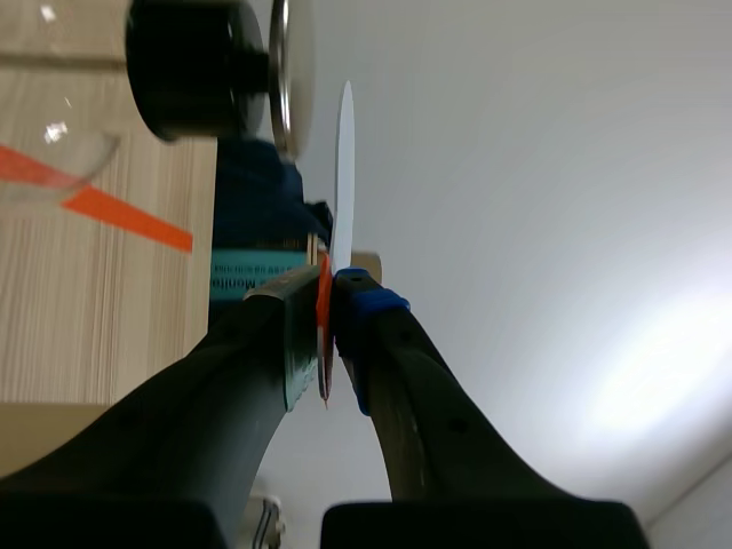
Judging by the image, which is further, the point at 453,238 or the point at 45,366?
the point at 453,238

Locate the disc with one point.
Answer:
[344, 172]

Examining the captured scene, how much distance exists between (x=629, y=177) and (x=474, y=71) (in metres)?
0.428

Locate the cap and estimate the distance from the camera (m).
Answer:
(277,69), 0.098 m

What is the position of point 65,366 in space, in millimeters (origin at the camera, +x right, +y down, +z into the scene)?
(-179, 55, 257)

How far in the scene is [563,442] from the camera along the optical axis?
64.63 inches

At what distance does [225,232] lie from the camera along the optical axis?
0.567 m

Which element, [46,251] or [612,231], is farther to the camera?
[612,231]

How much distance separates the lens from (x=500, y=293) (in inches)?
46.59

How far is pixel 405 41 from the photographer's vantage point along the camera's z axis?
812 mm

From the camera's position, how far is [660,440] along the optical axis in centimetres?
161.7

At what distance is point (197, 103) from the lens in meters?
0.113

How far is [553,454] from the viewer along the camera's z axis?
169.8 cm

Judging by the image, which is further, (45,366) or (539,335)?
(539,335)

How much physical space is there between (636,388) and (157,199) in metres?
1.536

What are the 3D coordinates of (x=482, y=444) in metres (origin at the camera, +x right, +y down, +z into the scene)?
(0.015, 0.024, 0.063)

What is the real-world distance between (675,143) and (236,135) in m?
1.066

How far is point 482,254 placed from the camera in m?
1.107

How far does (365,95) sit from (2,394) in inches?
31.03
